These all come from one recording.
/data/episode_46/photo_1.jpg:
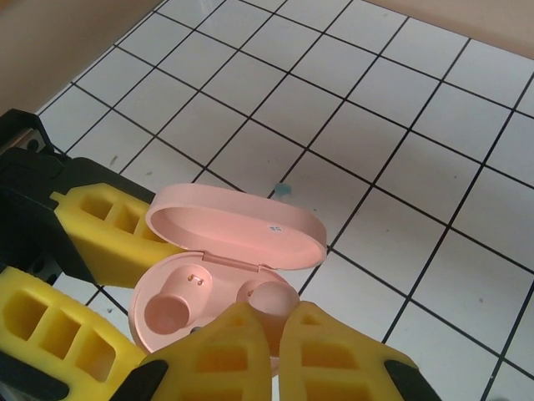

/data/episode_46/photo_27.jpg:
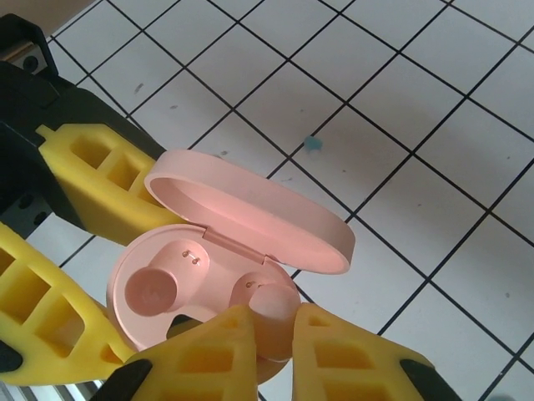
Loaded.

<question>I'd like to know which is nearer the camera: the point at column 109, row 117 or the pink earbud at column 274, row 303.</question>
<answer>the pink earbud at column 274, row 303</answer>
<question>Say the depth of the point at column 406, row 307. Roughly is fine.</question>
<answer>approximately 33 cm</answer>
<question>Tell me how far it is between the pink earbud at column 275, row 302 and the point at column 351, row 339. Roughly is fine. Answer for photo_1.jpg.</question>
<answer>approximately 2 cm</answer>
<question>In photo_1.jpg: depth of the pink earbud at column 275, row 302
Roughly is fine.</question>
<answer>approximately 9 cm</answer>
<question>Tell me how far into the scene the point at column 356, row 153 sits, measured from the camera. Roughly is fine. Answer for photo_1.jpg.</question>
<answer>approximately 44 cm</answer>
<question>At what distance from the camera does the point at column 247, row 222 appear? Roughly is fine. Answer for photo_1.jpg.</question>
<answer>approximately 10 cm</answer>
